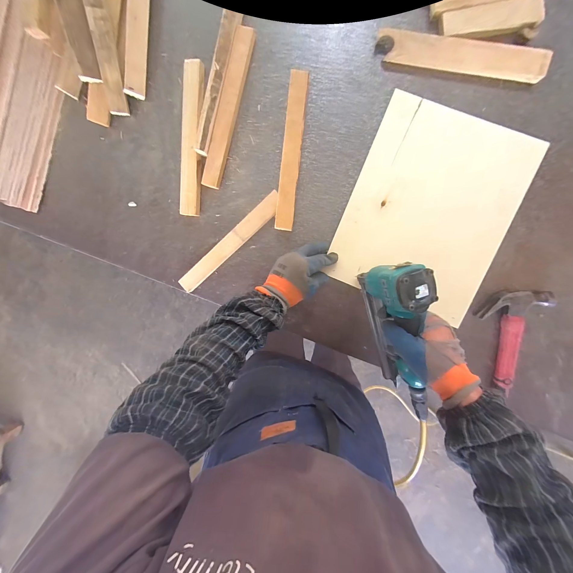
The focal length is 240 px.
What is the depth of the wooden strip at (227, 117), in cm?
46.5
